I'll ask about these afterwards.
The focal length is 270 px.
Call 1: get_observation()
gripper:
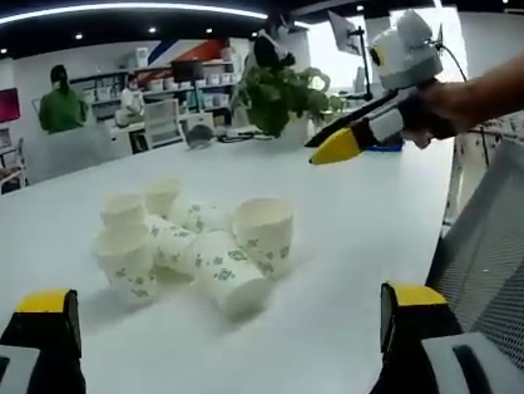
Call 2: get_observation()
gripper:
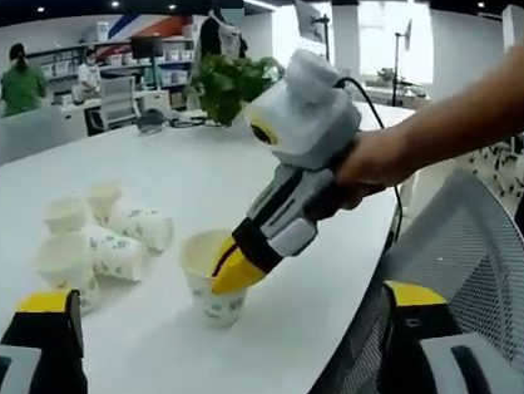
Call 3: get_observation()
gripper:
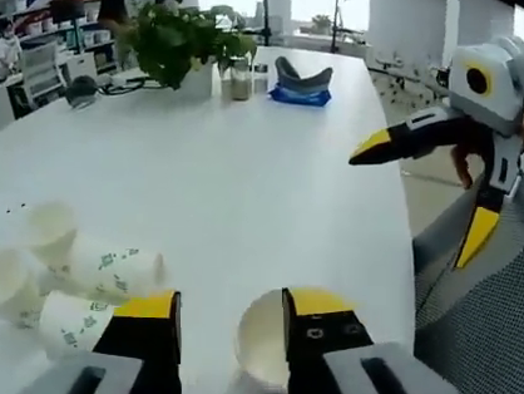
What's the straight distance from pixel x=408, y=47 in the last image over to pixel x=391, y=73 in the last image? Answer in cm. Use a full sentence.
The segment joining pixel x=408, y=47 in the last image and pixel x=391, y=73 in the last image has a length of 132.5 cm.
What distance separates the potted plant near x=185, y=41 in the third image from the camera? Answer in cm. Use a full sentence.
The z-distance from the camera to the potted plant near x=185, y=41 in the third image is 56.0 cm.
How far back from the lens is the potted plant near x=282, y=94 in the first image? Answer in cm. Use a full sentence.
The z-distance from the camera to the potted plant near x=282, y=94 in the first image is 82.6 cm.
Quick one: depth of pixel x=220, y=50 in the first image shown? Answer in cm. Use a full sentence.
From the look of it, pixel x=220, y=50 in the first image shown is 620.3 cm from the camera.
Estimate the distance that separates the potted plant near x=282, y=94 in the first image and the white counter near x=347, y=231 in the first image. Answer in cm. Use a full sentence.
As the crow flies, the potted plant near x=282, y=94 in the first image to the white counter near x=347, y=231 in the first image is 58.1 cm.
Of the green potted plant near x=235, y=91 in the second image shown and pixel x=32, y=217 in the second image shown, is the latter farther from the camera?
No.
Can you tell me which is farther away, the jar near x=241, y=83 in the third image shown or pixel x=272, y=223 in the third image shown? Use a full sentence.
Seen from the camera, of the jar near x=241, y=83 in the third image shown and pixel x=272, y=223 in the third image shown the further one is the jar near x=241, y=83 in the third image shown.
